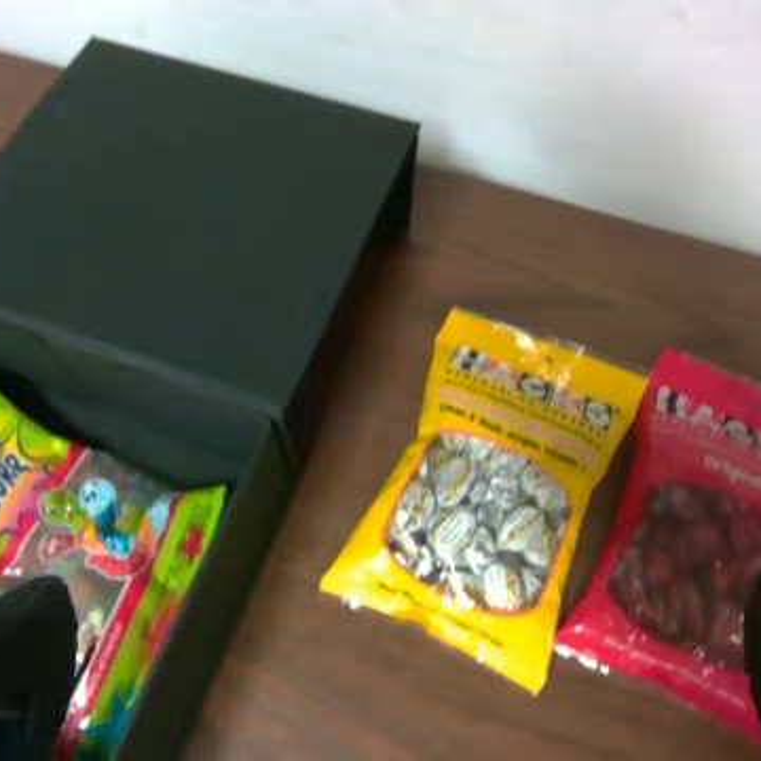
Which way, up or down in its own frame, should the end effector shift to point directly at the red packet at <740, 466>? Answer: down
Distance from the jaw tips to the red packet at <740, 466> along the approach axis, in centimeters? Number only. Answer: 22.1
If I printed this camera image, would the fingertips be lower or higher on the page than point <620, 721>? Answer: higher
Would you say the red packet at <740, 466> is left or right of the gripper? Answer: right
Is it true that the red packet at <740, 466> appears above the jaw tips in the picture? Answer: yes
